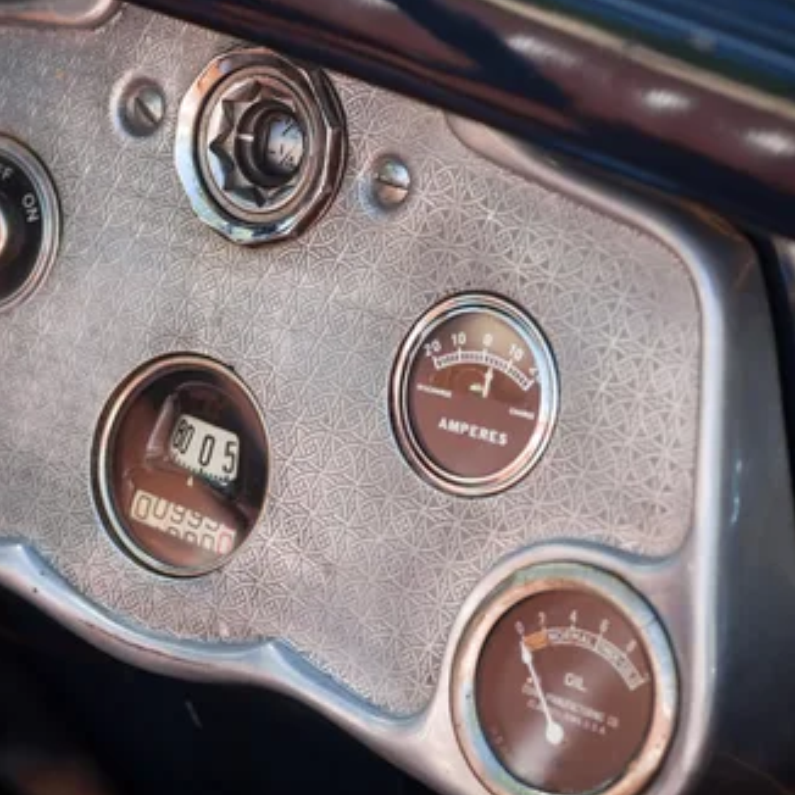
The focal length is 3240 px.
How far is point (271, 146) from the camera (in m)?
0.767
